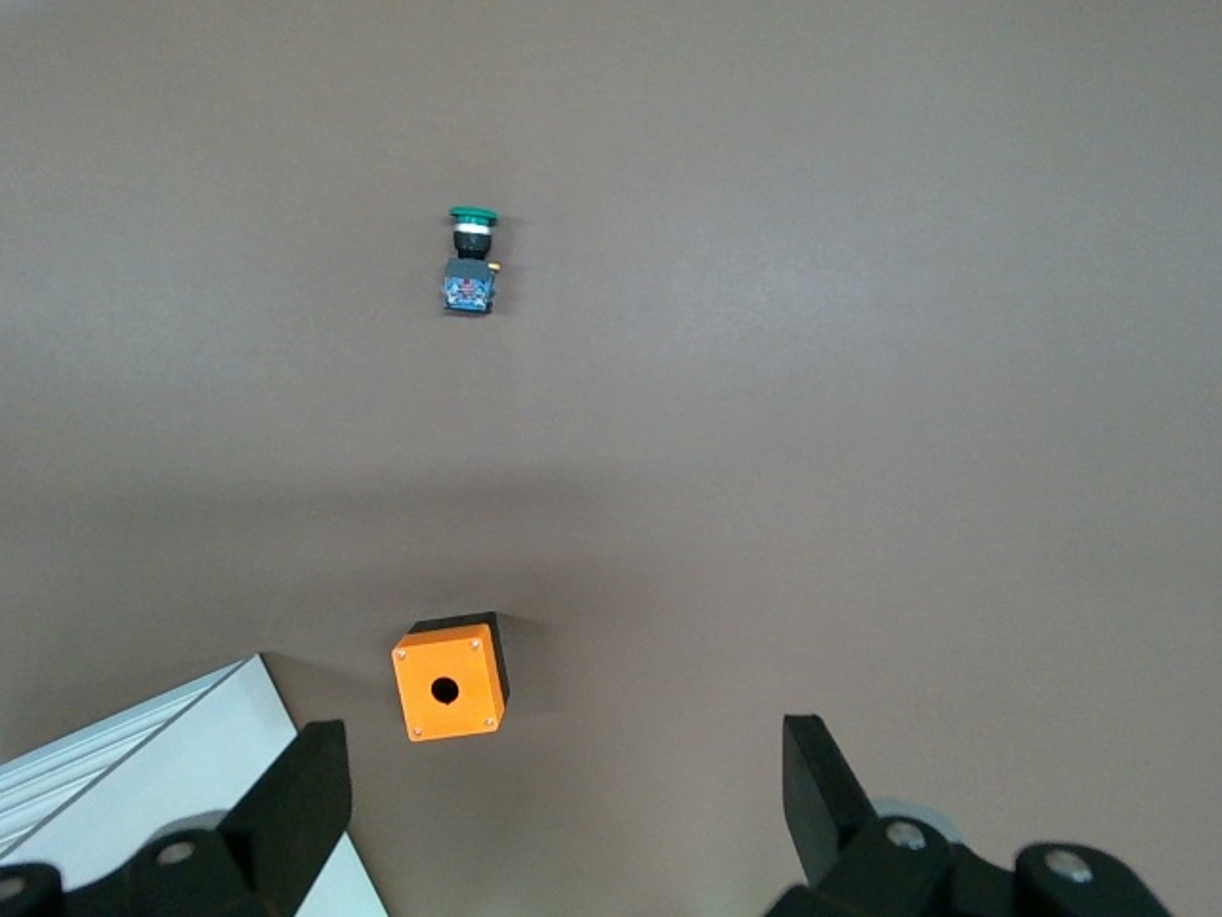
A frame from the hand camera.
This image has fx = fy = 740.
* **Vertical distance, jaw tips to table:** 451 millimetres
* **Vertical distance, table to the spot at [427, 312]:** 0 millimetres
